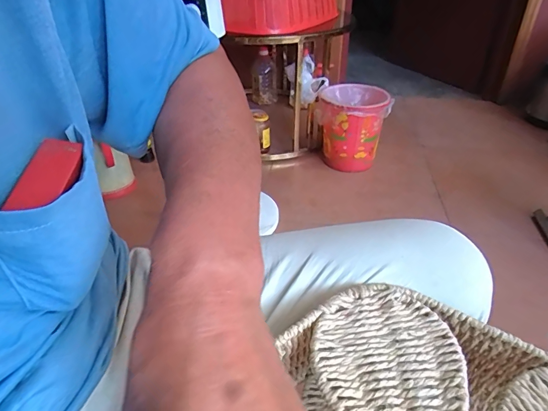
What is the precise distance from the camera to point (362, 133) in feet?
4.256

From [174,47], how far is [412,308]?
10.87 inches

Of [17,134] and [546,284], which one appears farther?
[546,284]

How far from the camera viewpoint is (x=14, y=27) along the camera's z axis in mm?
206

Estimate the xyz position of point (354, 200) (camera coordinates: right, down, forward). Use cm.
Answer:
(28.7, -1.9, 135.1)

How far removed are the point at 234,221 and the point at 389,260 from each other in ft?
0.560

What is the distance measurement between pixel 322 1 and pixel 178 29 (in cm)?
120.7

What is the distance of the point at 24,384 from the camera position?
23.3 centimetres

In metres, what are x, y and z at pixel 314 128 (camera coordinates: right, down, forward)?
(0.162, -0.301, 1.499)

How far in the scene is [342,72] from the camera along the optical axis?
1.899 metres

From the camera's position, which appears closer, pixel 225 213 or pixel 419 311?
pixel 225 213

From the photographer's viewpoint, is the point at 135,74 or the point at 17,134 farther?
the point at 135,74

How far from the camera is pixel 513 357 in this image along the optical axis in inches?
11.84

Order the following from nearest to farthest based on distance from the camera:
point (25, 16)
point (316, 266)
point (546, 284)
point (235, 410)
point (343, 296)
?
point (235, 410)
point (25, 16)
point (343, 296)
point (316, 266)
point (546, 284)

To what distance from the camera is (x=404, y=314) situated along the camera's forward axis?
0.991 ft

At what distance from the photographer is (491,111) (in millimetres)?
1876

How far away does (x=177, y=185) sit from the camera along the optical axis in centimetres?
23.4

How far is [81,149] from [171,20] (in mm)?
126

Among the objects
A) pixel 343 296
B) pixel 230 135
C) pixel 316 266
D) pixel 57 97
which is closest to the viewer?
pixel 57 97

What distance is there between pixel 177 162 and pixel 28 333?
138 millimetres

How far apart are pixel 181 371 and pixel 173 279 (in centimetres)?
4.3

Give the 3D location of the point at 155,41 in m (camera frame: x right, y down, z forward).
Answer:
(-0.084, -0.117, 0.279)

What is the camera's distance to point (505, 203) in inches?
47.40
